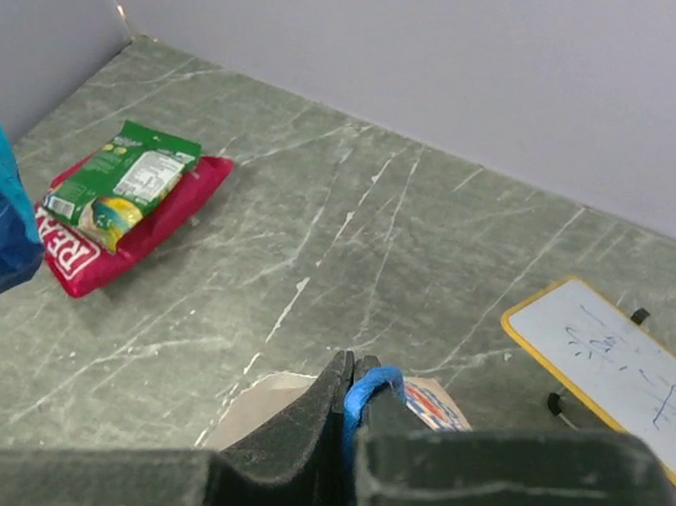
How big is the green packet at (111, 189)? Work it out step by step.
Real size ≈ 16.4 cm
Endpoints: (76, 228), (163, 133)
Apparent size = √((163 - 76)² + (228 - 133)²) = 129 px
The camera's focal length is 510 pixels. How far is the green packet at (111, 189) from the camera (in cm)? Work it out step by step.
Distance from the camera = focal length · real size / apparent size = 510 · 16.4 / 129 = 64.8 cm
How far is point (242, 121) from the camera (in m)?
0.765
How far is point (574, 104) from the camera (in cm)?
59.3
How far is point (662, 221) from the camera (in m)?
0.665
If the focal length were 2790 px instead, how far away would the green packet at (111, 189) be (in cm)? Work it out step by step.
Distance from the camera = focal length · real size / apparent size = 2790 · 16.4 / 129 = 354.7 cm
